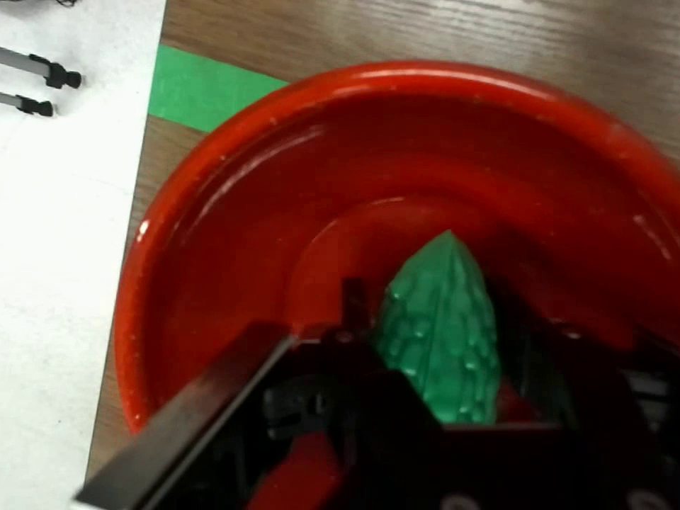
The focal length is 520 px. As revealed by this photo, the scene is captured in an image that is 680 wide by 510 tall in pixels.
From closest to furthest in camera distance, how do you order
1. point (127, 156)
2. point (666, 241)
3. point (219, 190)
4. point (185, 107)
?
1. point (666, 241)
2. point (219, 190)
3. point (185, 107)
4. point (127, 156)

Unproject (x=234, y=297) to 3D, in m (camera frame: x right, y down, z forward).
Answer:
(-0.035, 0.014, 0.172)

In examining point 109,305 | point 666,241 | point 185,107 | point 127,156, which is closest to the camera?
point 666,241

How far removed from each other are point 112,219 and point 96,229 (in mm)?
39

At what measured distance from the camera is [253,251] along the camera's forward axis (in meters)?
0.169

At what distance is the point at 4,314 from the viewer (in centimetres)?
103.7

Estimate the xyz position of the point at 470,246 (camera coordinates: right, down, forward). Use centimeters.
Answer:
(4.1, -0.3, 16.2)

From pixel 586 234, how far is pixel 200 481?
0.115 metres

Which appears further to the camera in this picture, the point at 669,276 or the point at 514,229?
the point at 514,229

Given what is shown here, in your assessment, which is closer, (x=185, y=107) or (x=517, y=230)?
(x=517, y=230)

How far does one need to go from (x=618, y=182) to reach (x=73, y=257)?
1.009 m

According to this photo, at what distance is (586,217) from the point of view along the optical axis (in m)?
0.139

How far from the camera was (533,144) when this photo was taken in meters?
0.134

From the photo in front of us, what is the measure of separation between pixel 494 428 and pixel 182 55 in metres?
0.153

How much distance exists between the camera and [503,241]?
15.8 cm

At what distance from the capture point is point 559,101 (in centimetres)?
12.0

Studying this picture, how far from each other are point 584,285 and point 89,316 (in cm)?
101.4

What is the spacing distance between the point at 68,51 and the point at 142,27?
0.460 ft

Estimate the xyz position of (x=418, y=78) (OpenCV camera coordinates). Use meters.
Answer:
(0.019, -0.042, 0.125)

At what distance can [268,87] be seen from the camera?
17.2 cm

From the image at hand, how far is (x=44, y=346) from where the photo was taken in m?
1.037

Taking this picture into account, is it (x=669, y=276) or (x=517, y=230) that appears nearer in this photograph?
(x=669, y=276)

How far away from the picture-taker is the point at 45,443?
1108 mm
